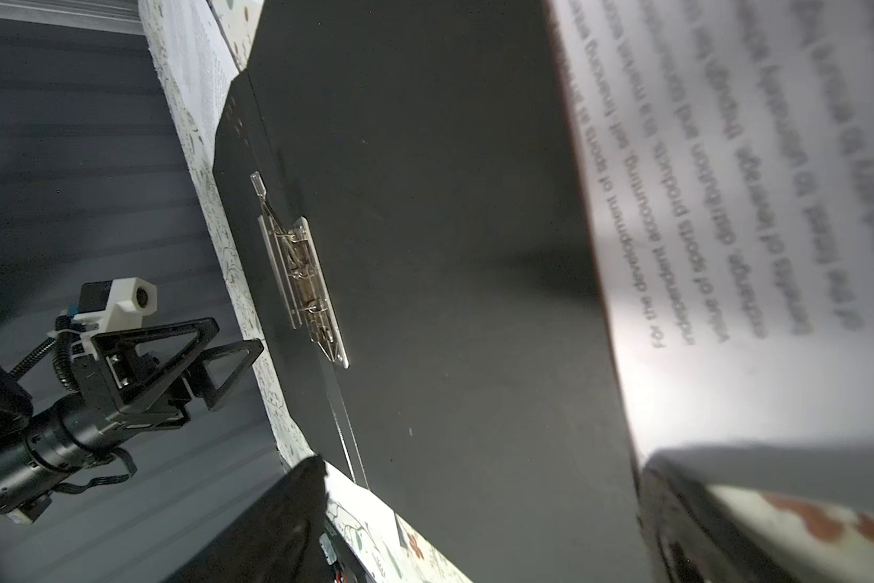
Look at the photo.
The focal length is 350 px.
Distance from the claw tips to the metal spine clip is estimated at 216 millimeters.
